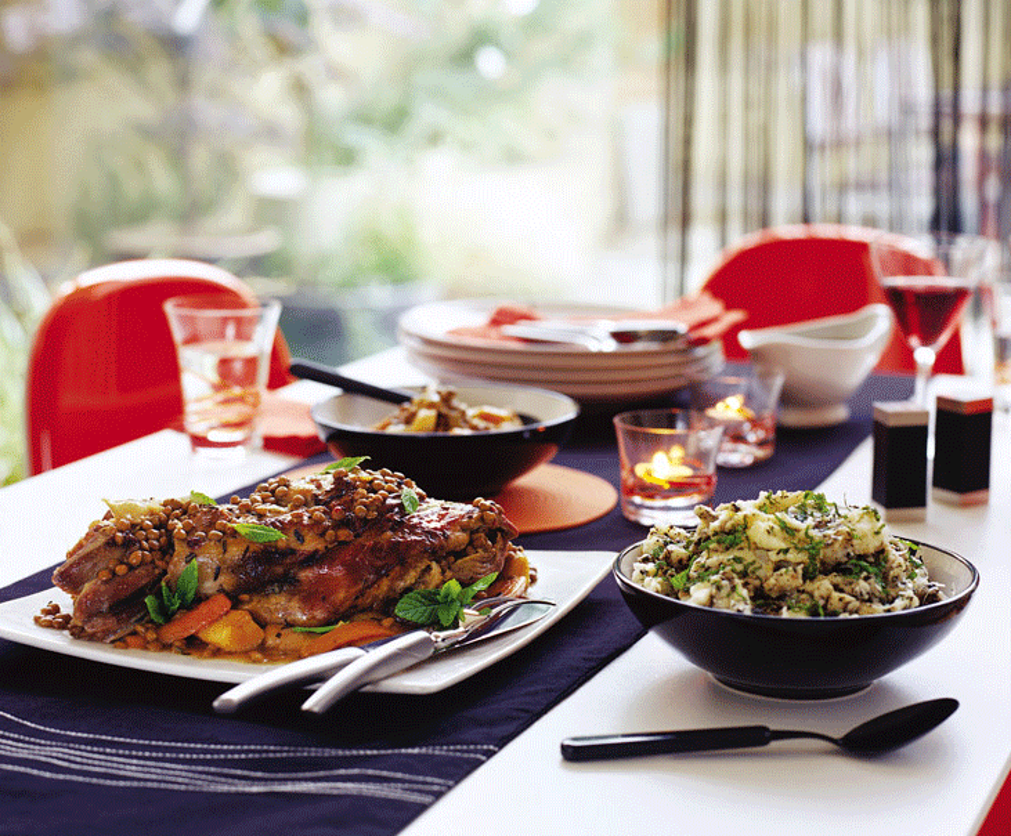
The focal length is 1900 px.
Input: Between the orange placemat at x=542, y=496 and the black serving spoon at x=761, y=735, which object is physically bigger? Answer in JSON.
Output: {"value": "orange placemat"}
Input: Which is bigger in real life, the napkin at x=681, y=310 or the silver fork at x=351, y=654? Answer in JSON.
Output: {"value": "napkin"}
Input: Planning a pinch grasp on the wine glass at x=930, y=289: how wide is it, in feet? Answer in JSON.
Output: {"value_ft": 0.3}
